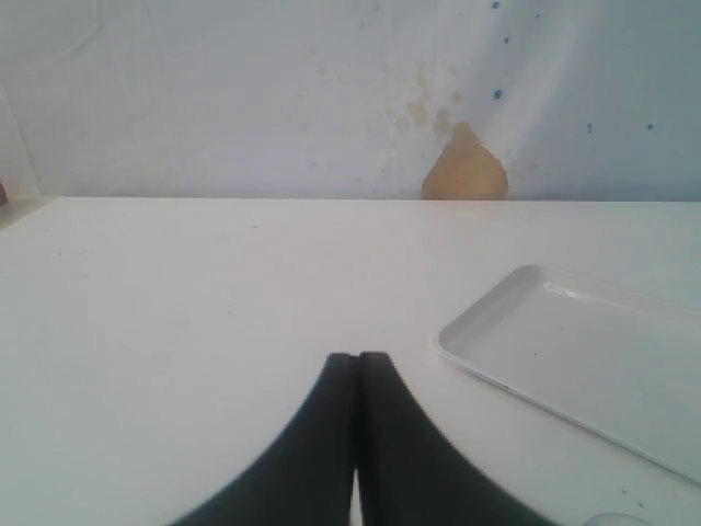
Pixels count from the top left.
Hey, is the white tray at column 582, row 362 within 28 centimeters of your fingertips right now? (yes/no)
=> no
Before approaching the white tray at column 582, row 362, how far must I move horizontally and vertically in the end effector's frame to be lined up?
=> right 17.7 centimeters, down 16.2 centimeters
